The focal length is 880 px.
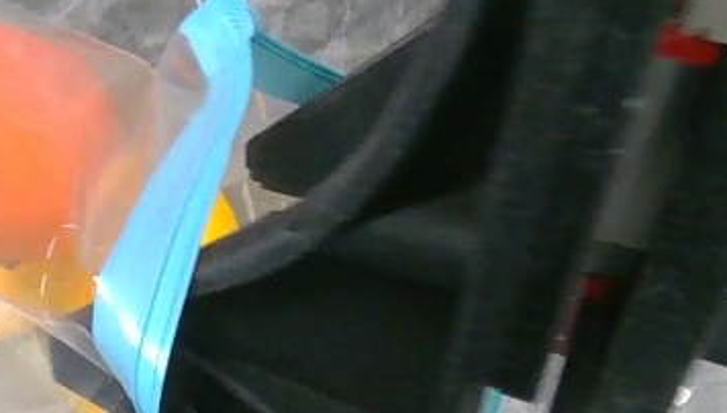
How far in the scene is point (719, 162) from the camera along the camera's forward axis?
10.9cm

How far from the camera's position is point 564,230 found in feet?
0.297

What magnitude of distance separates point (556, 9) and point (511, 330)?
3.5 cm

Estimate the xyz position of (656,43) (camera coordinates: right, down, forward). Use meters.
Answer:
(0.023, -0.013, 0.080)

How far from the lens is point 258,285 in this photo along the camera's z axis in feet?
0.414

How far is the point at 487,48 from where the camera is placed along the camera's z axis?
0.281 ft

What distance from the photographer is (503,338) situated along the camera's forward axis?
0.322 ft

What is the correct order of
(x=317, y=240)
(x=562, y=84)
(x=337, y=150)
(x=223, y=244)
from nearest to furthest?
(x=562, y=84) → (x=317, y=240) → (x=223, y=244) → (x=337, y=150)

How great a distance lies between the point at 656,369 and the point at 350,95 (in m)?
0.106

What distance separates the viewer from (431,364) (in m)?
0.118

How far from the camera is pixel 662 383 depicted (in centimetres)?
12.7

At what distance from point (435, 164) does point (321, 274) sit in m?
0.030

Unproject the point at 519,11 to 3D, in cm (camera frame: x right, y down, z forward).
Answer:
(1.3, -1.7, 8.3)

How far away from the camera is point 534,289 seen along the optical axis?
0.095 meters

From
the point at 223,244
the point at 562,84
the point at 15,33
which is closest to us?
the point at 562,84

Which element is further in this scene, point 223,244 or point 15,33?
point 15,33

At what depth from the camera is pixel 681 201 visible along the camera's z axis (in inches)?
4.44

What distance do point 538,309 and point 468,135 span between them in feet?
0.064

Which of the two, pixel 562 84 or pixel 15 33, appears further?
pixel 15 33

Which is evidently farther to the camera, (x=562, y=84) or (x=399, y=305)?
(x=399, y=305)

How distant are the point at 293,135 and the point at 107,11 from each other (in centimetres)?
19.9

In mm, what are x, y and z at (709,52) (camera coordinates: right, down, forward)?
(36, -16, 105)

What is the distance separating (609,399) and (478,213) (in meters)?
0.044
